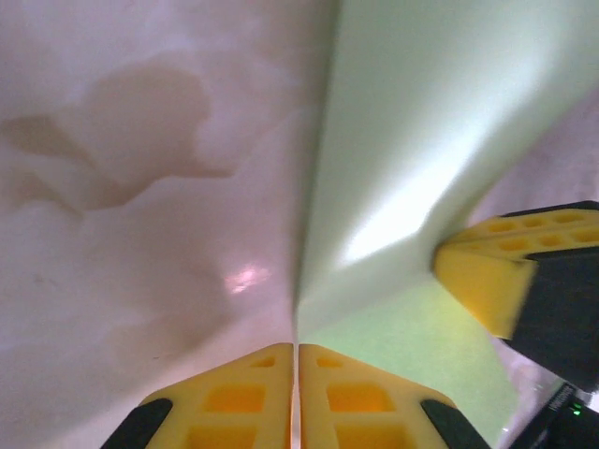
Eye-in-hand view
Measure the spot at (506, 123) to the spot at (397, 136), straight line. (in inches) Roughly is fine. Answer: Around 3 inches, point to point.
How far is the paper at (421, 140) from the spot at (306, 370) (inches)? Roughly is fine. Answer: Around 4 inches.
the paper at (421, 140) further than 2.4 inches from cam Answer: Yes.
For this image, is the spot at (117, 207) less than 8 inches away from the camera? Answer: Yes.
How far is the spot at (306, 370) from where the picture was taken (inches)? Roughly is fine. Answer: I'd say 3 inches.
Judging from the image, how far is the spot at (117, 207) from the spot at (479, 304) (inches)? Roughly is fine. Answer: roughly 5 inches
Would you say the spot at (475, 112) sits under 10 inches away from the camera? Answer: Yes.
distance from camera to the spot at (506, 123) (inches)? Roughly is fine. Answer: Approximately 7 inches.
